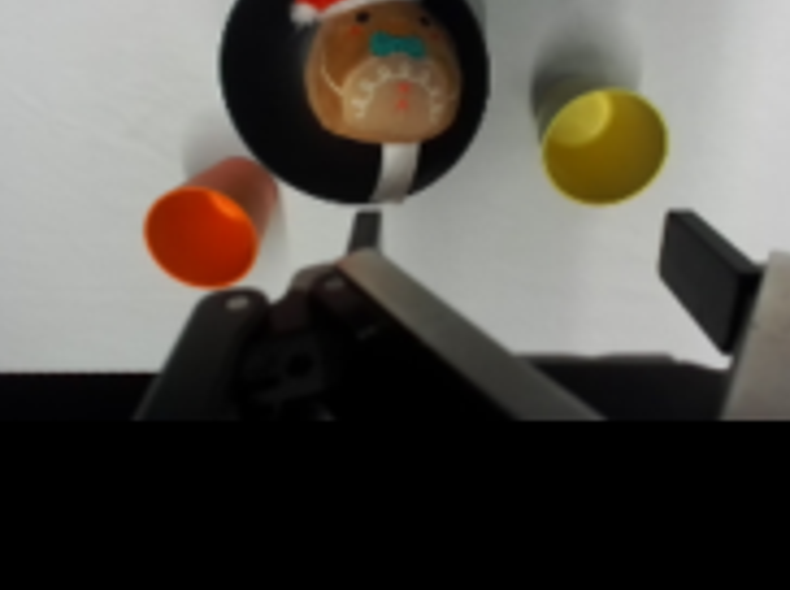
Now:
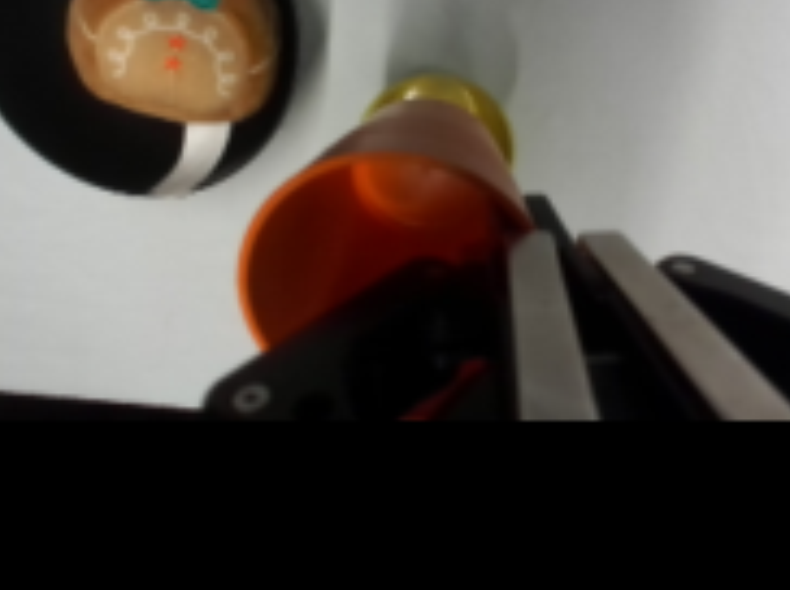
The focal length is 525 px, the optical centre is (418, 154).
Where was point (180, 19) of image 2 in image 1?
[403, 68]
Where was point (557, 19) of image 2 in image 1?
[676, 23]
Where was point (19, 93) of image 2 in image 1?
[261, 134]
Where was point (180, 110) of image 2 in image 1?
[401, 137]
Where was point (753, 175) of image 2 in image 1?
out of view
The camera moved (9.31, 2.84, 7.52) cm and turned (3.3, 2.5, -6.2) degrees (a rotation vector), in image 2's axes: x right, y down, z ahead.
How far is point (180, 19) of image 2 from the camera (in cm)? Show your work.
Same point in image 1: (403, 68)
Lens distortion: small
With the camera's turn undone = (403, 68) rotated by (-3.3, -2.5, 6.2) degrees = (388, 96)
Shift in x = 388 - 180 = 208 px
Pixels from centre = 388 - 418 = -30 px
Depth = (focal length * move right - pixels from centre * move ahead) / shift = (525 * 9.31 - (-30) * 7.52) / 208 = (4887.75 - (-225.6)) / 208 = 5113.35 / 208 = 24.6 cm
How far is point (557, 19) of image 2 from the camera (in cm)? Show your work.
Same point in image 1: (676, 23)
Lens distortion: small
With the camera's turn undone = (676, 23) rotated by (-3.3, -2.5, 6.2) degrees = (656, 83)
Shift in x = 656 - 557 = 99 px
Pixels from centre = 656 - 418 = 238 px
Depth = (focal length * move right - pixels from centre * move ahead) / shift = (525 * 9.31 - 238 * 7.52) / 99 = (4887.75 - 1789.76) / 99 = 3097.99 / 99 = 31.3 cm
